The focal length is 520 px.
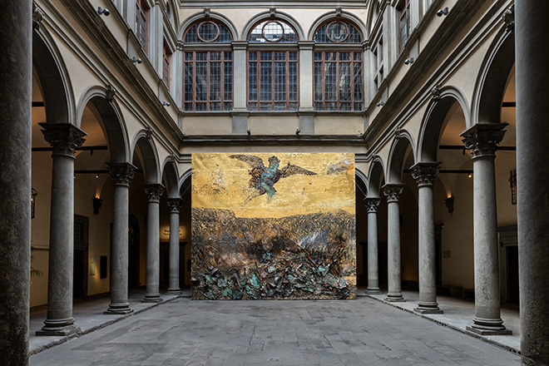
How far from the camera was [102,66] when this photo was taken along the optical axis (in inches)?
496

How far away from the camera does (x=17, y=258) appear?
2.97 m

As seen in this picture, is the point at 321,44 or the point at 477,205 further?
the point at 321,44

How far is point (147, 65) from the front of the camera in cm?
1738

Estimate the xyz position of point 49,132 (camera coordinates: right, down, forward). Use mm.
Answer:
(-4643, -1038, 10672)

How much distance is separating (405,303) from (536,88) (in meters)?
15.2

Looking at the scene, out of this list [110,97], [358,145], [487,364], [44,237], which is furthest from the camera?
[358,145]

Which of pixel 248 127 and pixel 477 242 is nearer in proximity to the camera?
pixel 477 242

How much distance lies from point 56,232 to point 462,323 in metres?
9.22

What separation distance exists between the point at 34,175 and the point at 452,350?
1350 cm

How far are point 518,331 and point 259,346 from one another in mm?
5323

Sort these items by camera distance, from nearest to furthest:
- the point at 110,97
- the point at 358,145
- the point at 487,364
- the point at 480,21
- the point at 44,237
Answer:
1. the point at 487,364
2. the point at 480,21
3. the point at 110,97
4. the point at 44,237
5. the point at 358,145

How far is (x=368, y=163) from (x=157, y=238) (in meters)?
9.51

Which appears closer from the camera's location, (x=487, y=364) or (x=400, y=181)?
(x=487, y=364)

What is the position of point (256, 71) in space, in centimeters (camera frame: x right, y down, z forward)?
(-82, -515, 2380)

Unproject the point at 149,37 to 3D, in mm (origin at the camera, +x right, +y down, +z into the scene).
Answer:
(-4444, -5182, 18359)

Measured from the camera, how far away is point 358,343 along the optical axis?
10.1 m

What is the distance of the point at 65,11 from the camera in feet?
34.2

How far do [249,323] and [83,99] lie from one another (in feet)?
22.0

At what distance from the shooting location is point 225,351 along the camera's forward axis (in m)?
9.41

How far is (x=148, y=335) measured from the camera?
11.2m

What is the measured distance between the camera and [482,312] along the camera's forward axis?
34.3ft

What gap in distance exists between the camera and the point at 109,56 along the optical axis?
13.1 metres
